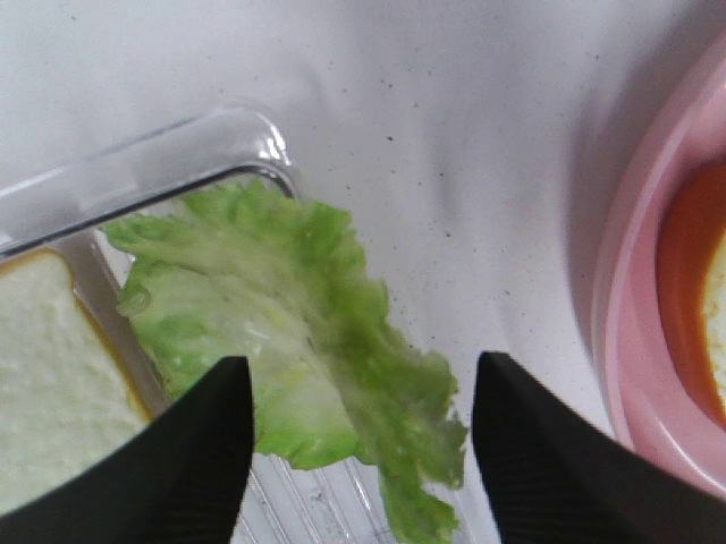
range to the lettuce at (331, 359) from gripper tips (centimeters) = 1.1
